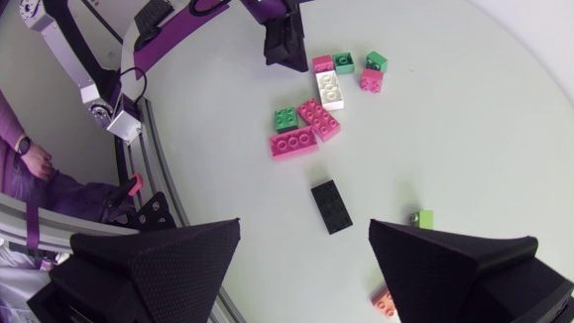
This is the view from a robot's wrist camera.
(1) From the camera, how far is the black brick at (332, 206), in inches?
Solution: 10.8
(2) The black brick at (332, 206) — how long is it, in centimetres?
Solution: 6.6
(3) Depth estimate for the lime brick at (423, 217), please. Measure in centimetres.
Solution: 23.9
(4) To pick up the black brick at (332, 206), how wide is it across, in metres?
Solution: 0.032
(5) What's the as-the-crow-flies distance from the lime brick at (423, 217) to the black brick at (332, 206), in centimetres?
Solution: 11.4
